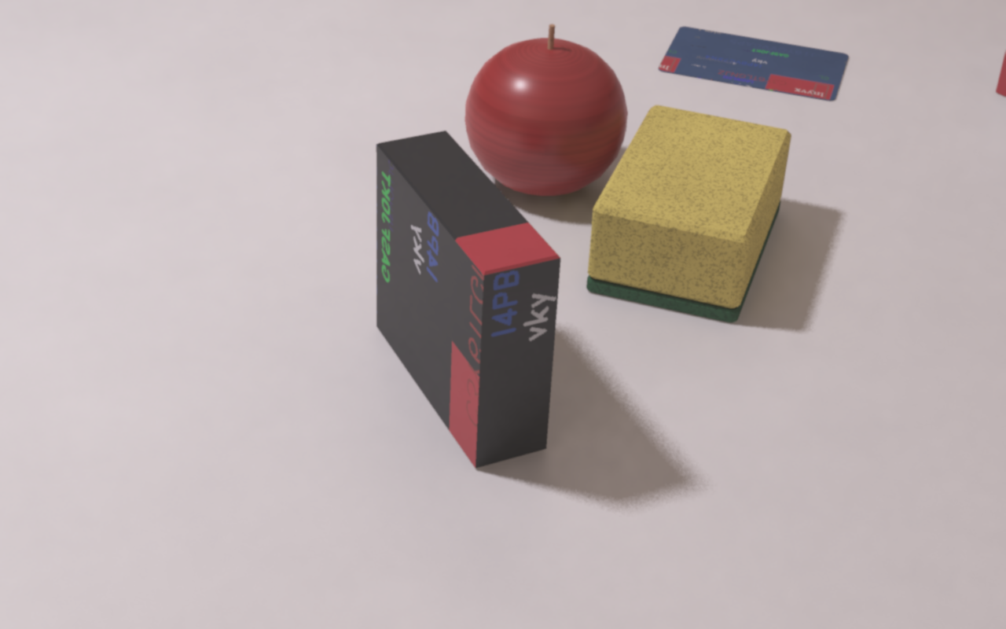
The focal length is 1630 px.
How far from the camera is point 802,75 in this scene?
788 mm

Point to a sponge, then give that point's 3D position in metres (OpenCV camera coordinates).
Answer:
[688,213], at (0.069, -0.037, 0.603)

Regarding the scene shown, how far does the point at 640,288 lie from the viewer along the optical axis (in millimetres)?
619

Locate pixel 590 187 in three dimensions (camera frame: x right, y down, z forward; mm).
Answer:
(37, -54, 692)

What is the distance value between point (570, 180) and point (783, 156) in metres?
0.085

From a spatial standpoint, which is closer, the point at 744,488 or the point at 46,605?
the point at 46,605

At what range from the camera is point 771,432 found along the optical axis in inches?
22.04

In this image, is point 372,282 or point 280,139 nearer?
point 372,282

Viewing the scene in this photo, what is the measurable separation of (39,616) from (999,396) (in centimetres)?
33.6

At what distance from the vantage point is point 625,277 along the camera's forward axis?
616 mm

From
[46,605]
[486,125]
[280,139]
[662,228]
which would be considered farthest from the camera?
[280,139]

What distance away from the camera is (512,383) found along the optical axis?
1.715 ft

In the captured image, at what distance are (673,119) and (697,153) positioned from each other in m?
0.028

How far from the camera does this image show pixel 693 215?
602 mm

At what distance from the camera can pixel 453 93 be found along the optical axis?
757 mm

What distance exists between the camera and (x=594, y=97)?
25.54 inches

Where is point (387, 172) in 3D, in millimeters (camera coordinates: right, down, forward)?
(-39, -48, 553)

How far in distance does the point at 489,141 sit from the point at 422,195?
133mm
